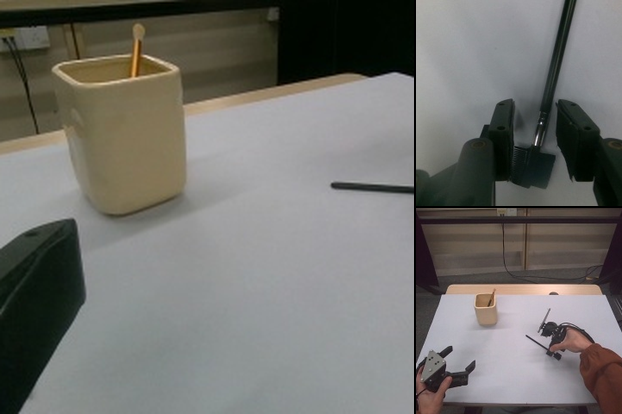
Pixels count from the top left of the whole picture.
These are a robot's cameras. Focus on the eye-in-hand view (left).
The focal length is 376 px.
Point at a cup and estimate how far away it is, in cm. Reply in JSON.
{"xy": [125, 133], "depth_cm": 27.1}
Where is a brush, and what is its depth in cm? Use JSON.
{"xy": [392, 187], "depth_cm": 34.3}
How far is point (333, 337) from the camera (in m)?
0.21
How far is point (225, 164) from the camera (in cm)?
39.0
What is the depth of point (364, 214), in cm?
31.5
